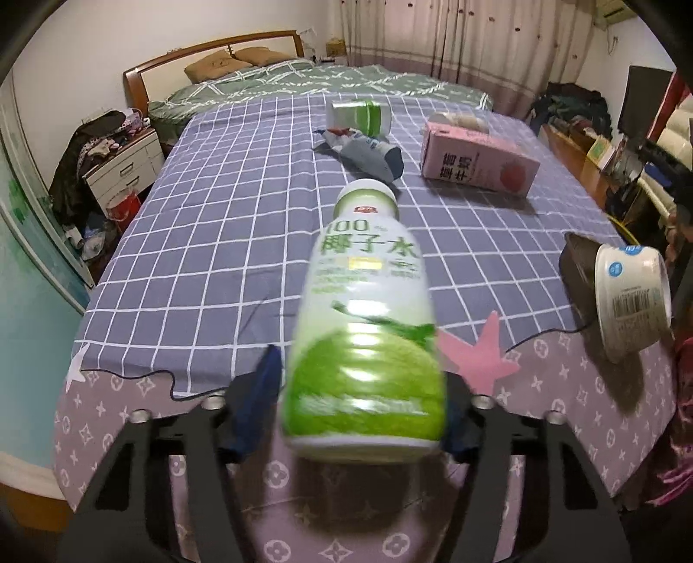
If I'm looking through this camera, how far away is the table seen at column 208, row 243?
Answer: about 17.7 centimetres
whats closer to the camera point column 438, row 325 or point column 412, row 480
Answer: point column 412, row 480
From this vantage point, how far off is point column 547, row 145?
Answer: about 110.4 centimetres
point column 298, row 170 further than 10 centimetres from cam
Answer: yes
What's the depth of point column 479, row 189 in this frame?
Answer: about 23.1 centimetres
